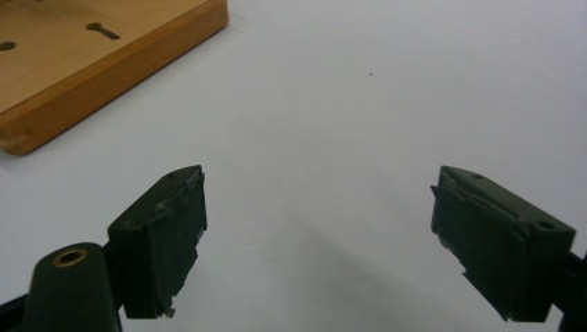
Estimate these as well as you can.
1. Give me the depth of the board near (104,62). Report lengths in inches. Roughly is fine.
7
2. Can you tell how far the point at (350,212) is from the camera (inches)? Roughly is fine.
6
3. Is the separation between the point at (101,157) and the camera under 3.9 inches?
nope
4. Could you work out the distance between the board near (104,62) and the point at (101,157) (inches)? Roughly is fine.
2
5. Next, the distance between the point at (377,269) and the point at (350,212). Report lengths in inches. Roughly is fine.
1
